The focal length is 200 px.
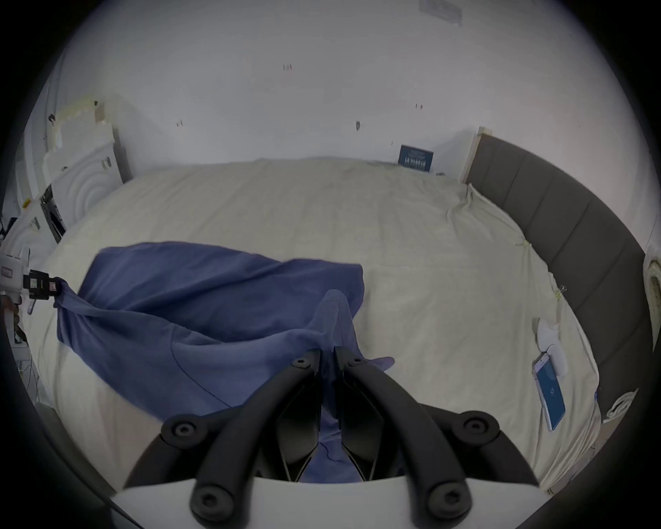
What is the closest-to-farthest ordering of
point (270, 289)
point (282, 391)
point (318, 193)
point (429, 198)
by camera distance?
point (282, 391) → point (270, 289) → point (318, 193) → point (429, 198)

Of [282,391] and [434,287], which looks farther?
[434,287]

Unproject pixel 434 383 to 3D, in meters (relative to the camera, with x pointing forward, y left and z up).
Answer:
(0.193, -0.129, -0.148)

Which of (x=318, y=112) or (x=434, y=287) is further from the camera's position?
(x=318, y=112)

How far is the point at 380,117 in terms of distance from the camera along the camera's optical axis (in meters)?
0.718

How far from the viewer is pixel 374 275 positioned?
0.313 meters

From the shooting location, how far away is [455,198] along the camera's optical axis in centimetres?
58.5

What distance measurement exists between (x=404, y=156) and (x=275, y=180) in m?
0.661

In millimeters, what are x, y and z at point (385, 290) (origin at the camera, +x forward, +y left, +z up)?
(292, -84, -39)

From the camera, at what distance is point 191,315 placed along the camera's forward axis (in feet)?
0.709

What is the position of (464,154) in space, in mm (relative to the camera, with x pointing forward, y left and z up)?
(769, -707, 586)

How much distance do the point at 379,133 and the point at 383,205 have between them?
0.553 m

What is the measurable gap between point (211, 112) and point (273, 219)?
2.893 feet

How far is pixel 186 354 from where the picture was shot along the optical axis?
15.9 centimetres

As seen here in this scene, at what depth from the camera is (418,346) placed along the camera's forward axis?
0.754 ft

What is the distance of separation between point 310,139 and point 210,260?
79.9 centimetres

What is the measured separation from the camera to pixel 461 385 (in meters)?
0.187

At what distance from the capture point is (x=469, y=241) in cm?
40.2

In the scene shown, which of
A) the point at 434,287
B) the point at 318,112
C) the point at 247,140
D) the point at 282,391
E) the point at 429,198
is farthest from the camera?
the point at 247,140

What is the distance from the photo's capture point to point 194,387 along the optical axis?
15.0 centimetres

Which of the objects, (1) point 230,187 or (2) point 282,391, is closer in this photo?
(2) point 282,391

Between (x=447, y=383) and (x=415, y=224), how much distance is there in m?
0.351

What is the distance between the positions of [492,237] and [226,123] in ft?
3.980
